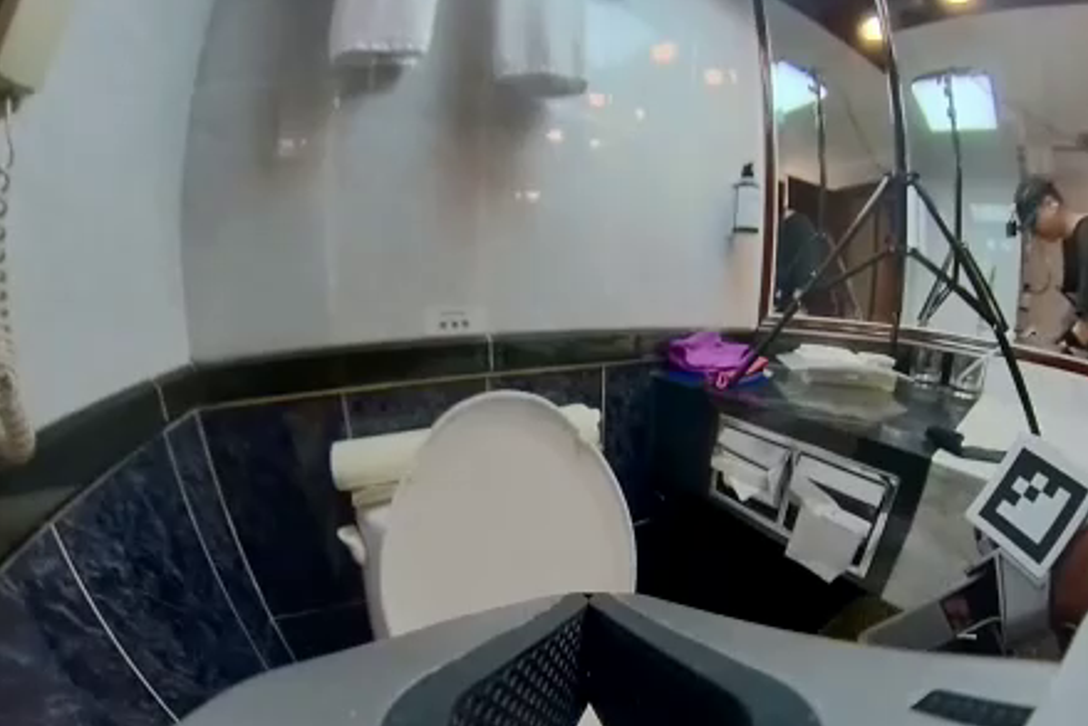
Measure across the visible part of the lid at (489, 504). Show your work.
Real size ≈ 29.9 cm
Edges: (389, 523), (616, 481)
Size in pixels = √((616 − 389)² + (523 − 481)²) = 231 px
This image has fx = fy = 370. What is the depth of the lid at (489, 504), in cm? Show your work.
Depth = focal length × real size ÷ size in pixels = 370 × 29.9 ÷ 231 = 47.9 cm
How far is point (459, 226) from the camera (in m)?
0.54
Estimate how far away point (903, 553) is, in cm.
39.3
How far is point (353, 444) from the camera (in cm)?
49.2
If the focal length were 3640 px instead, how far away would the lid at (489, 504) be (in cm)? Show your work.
Depth = focal length × real size ÷ size in pixels = 3640 × 29.9 ÷ 231 = 471.2 cm
